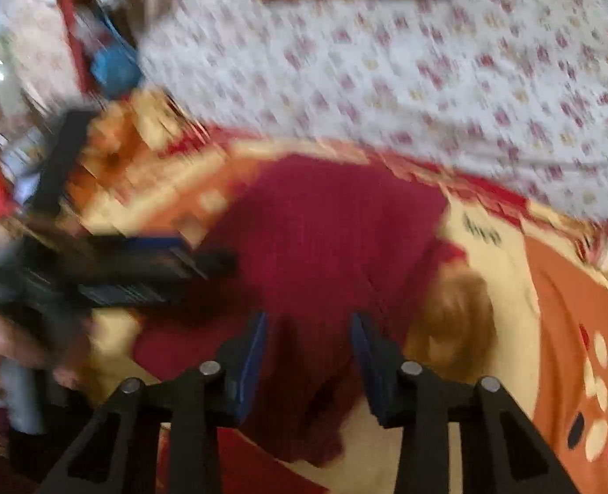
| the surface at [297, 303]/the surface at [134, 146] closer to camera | The surface at [297, 303] |
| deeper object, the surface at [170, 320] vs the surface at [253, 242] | The surface at [253, 242] |
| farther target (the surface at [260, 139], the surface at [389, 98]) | The surface at [260, 139] |
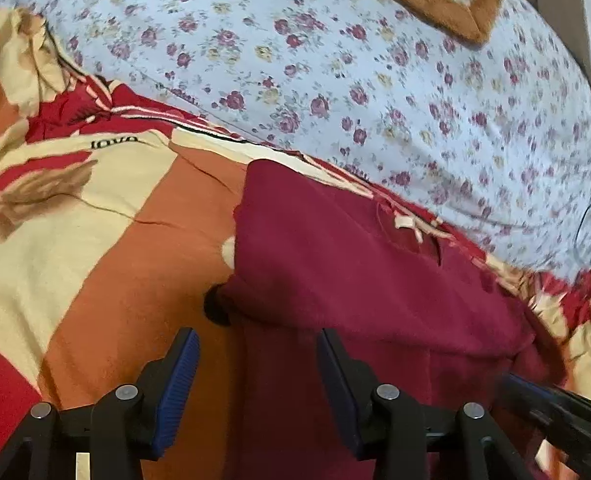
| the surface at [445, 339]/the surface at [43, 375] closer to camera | The surface at [43, 375] |
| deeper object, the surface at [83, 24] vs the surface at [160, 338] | The surface at [83, 24] |
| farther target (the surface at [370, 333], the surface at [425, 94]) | The surface at [425, 94] |
